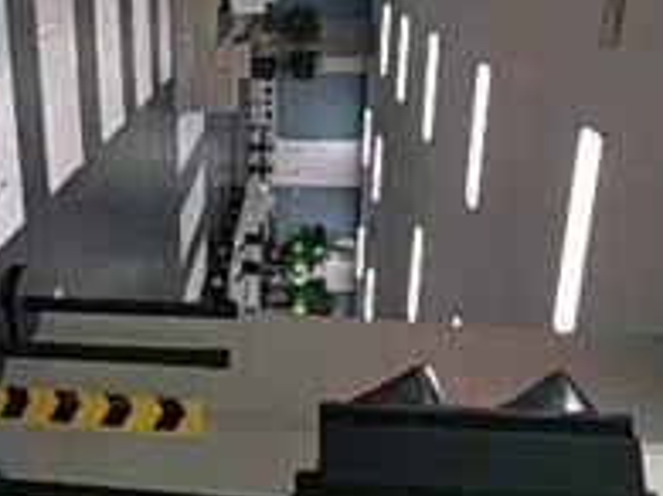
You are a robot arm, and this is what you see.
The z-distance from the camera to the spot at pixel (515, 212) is 5632 mm.
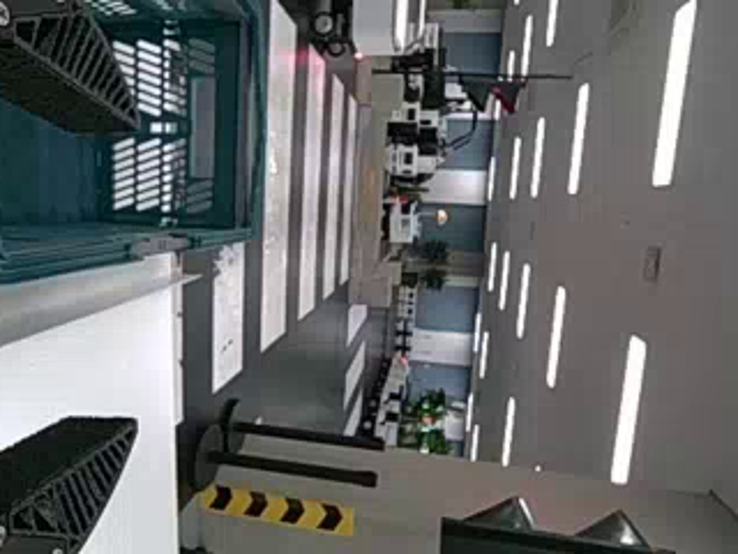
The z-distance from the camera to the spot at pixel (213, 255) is 2431 mm.
